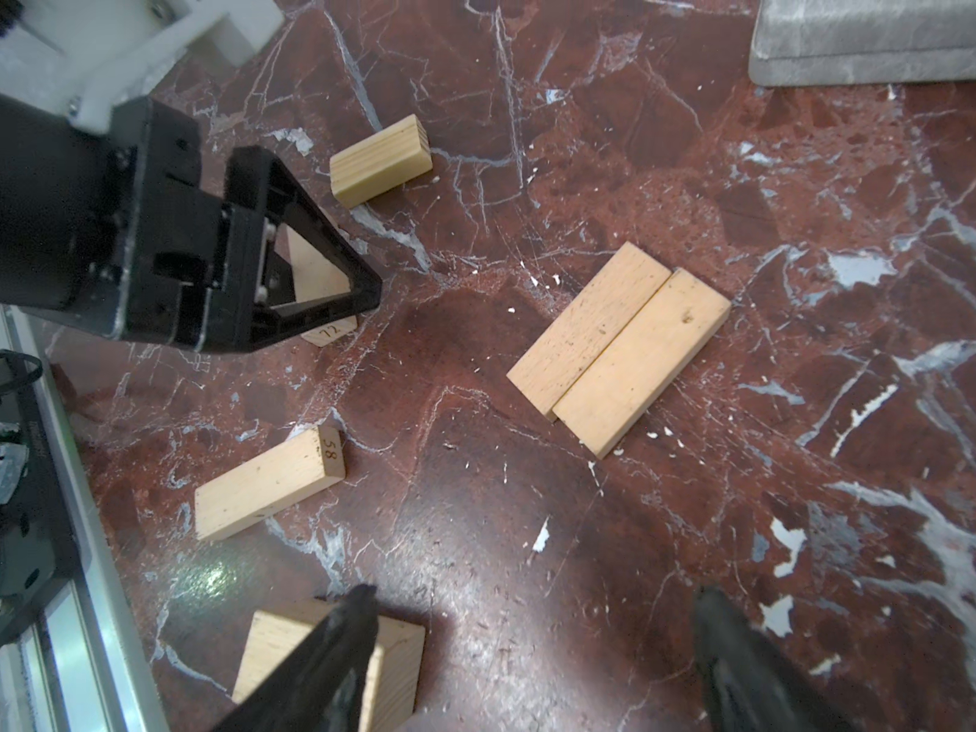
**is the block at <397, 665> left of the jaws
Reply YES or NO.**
YES

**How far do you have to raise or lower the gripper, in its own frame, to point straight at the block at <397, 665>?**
Shift 7.1 centimeters down.

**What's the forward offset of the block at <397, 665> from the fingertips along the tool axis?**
The block at <397, 665> is 2.8 centimeters ahead.

